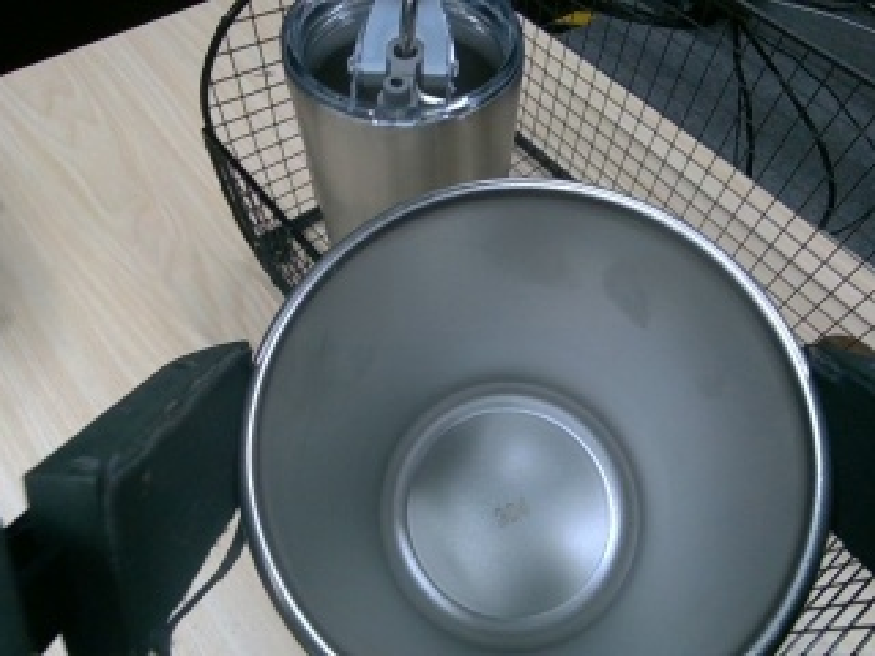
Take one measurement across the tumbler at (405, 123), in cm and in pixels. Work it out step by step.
Physical size ≈ 7.7 cm
Endpoints: (299, 123), (515, 123)
Apparent size = 515 - 299 = 216 px
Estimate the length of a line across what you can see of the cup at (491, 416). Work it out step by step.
Physical size ≈ 8.0 cm
Endpoints: (247, 416), (821, 416)
Apparent size = 821 - 247 = 574 px
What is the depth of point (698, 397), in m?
0.096
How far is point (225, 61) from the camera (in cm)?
46.2
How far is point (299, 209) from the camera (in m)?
0.385
